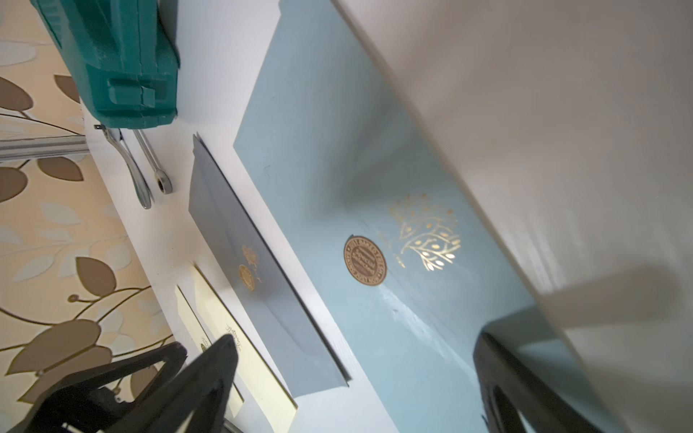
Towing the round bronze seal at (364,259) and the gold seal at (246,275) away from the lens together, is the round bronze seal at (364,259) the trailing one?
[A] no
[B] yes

B

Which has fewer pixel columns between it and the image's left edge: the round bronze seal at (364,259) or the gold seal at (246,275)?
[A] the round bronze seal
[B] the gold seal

B

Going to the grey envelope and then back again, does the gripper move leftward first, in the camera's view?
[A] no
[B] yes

B

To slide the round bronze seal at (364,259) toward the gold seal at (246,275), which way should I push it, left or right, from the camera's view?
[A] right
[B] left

B

